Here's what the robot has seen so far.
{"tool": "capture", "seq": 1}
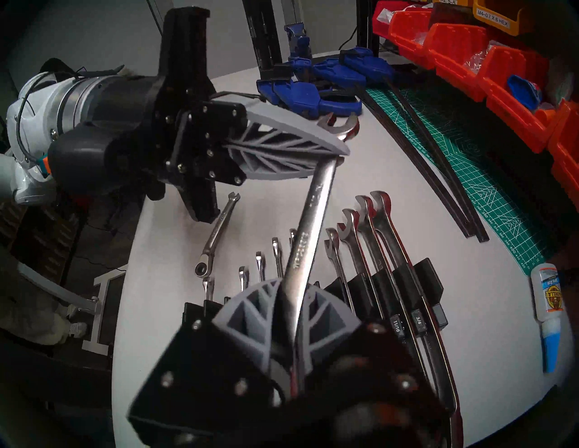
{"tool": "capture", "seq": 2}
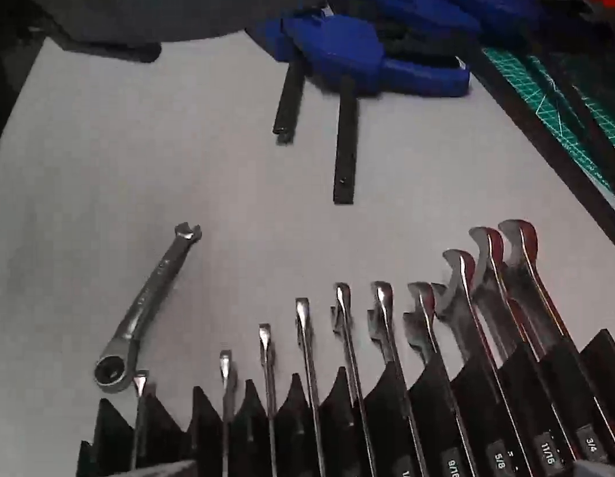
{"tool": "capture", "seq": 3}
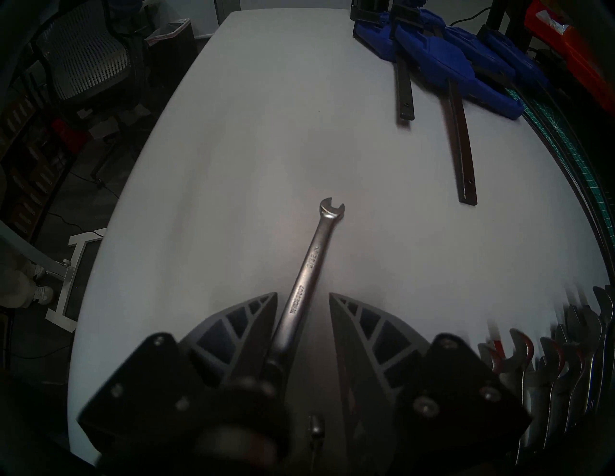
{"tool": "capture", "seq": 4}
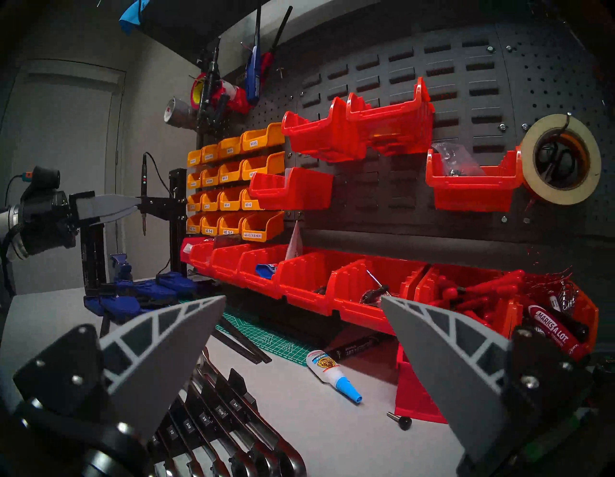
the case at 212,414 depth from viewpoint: 221 mm
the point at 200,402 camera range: 231 mm
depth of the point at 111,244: 1929 mm
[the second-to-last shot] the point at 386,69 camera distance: 250 mm
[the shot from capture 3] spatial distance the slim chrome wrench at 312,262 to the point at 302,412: 70 mm
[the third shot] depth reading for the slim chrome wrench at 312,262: 124 mm
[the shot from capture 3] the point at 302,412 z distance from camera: 94 mm
